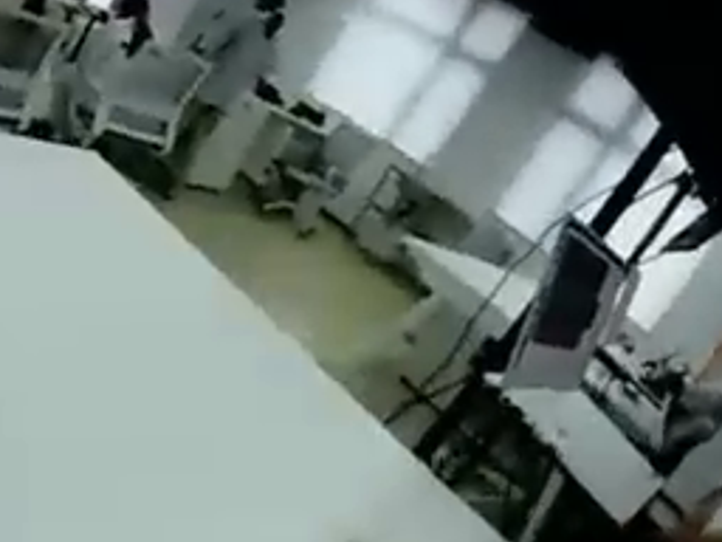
the spot at pixel (430, 49) to the table at pixel (71, 526) depth separation	4880 mm
the spot at pixel (272, 374) compared to the spot at pixel (568, 88), nearer	The spot at pixel (272, 374)
the spot at pixel (286, 534) or the spot at pixel (368, 461) in front	The spot at pixel (286, 534)
